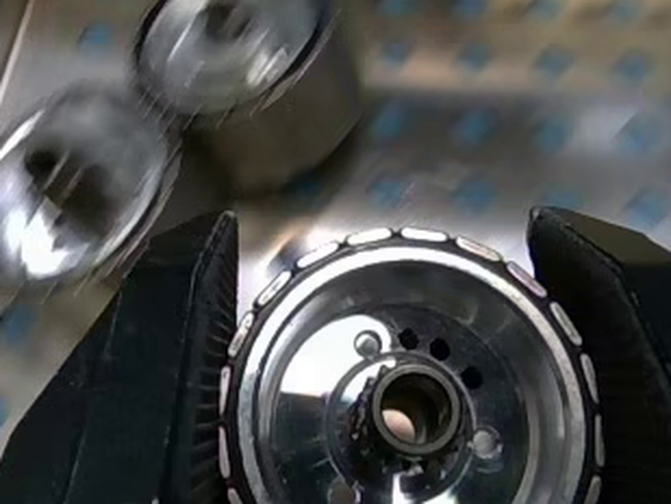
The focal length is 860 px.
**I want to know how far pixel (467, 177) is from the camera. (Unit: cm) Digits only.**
14.9

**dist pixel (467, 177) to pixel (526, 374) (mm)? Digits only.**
71

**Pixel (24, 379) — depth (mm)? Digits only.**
134

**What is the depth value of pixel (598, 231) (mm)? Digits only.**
92

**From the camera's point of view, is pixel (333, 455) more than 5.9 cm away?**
Yes

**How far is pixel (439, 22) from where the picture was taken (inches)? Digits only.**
6.3

